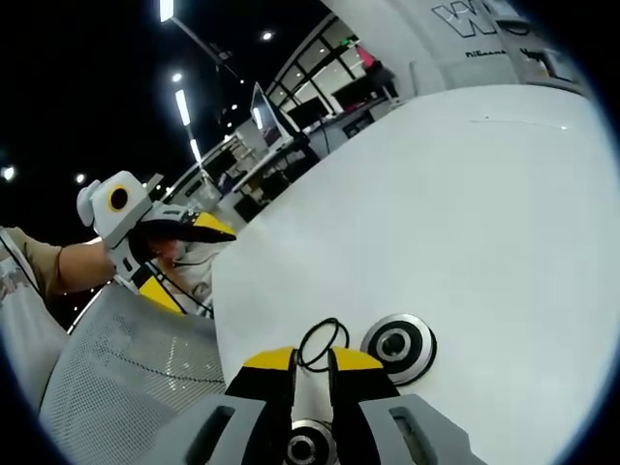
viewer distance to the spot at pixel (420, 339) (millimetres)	88
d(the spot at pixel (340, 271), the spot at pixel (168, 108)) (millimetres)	3218
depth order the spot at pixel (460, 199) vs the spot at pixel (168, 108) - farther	spot at pixel (168, 108)
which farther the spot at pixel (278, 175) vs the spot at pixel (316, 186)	spot at pixel (278, 175)
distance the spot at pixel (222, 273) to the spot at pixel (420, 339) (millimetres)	377
